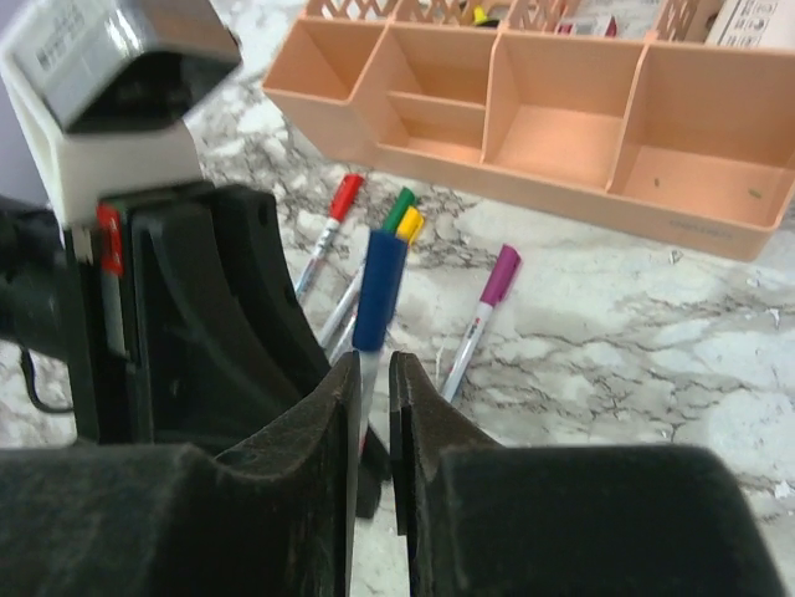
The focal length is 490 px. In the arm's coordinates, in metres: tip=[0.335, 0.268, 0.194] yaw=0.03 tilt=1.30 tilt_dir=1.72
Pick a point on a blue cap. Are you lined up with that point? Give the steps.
Blue cap: at (381, 286)
Going straight down, the gripper lands at: (499, 431)
Offset right in the picture ≈ 0.005 m (measured in the arm's xy plane; from this camera angle, the point appears left of the landing spot)
Offset up in the picture ≈ 0.021 m
Picture right, in the arm's axes = (cos(yaw), sin(yaw)) = (cos(0.03), sin(0.03)) = (1.000, 0.030)
Picture up, in the arm's axes = (-sin(yaw), cos(yaw)) = (-0.030, 1.000)
Move = offset right × picture right + offset up × picture up = 0.005 × (1.000, 0.030) + 0.021 × (-0.030, 1.000) = (0.004, 0.021) m
Target = tip + move = (0.335, 0.268) + (0.004, 0.021) = (0.339, 0.289) m
Length of the move = √(0.004² + 0.021²) = 0.021 m
Lined up (within 0.02 m)? 0.021 ≥ 0.02, so no
